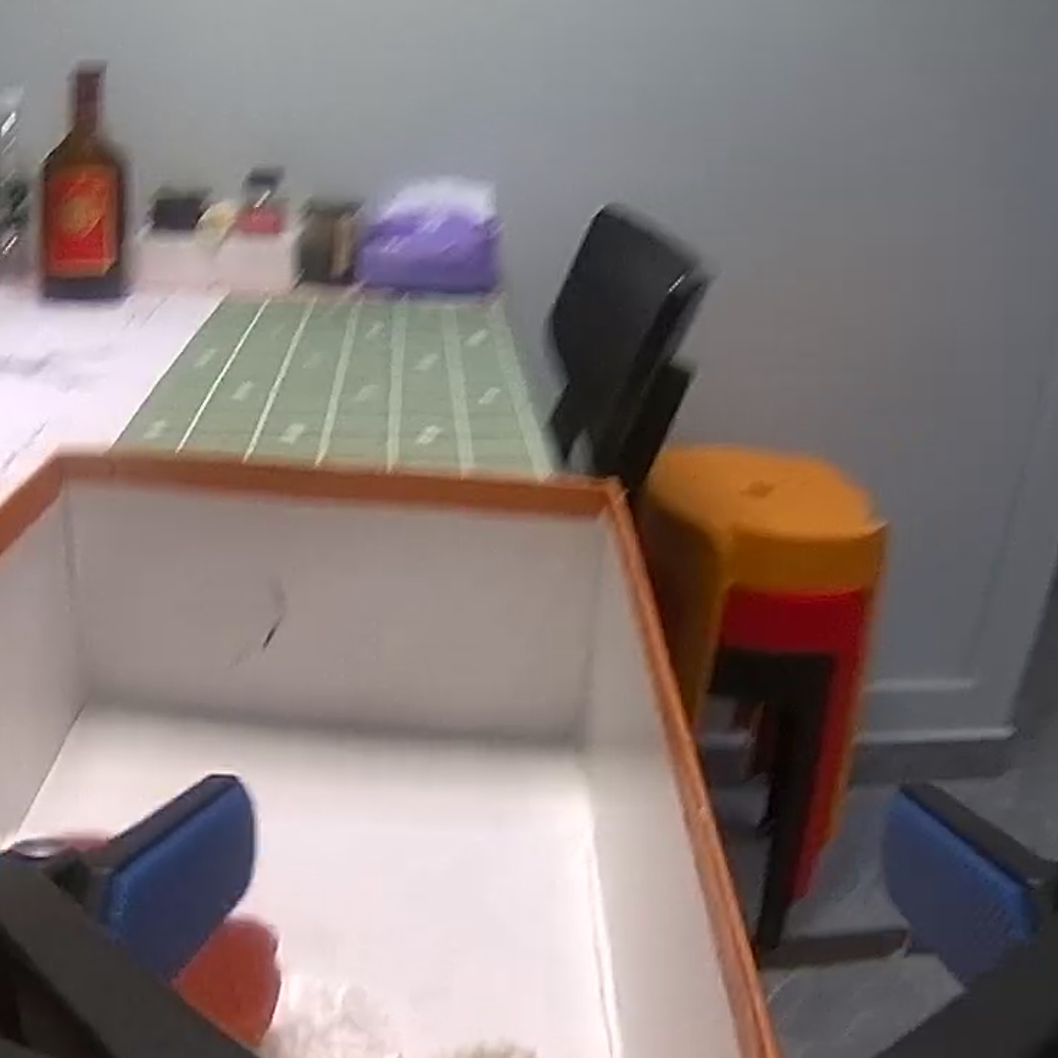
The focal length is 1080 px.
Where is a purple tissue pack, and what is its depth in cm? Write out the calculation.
Pixel: (417, 252)
Endpoints: (359, 248), (497, 253)
Apparent span = sqrt((497 - 359)^2 + (253 - 248)^2) = 138 px
True span ≈ 15.2 cm
Distance from the camera = focal length * true span / apparent span = 1080 * 15.2 / 138 = 119.0 cm
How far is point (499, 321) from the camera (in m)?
1.082
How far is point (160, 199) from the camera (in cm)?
110.2
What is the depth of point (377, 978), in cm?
31.2
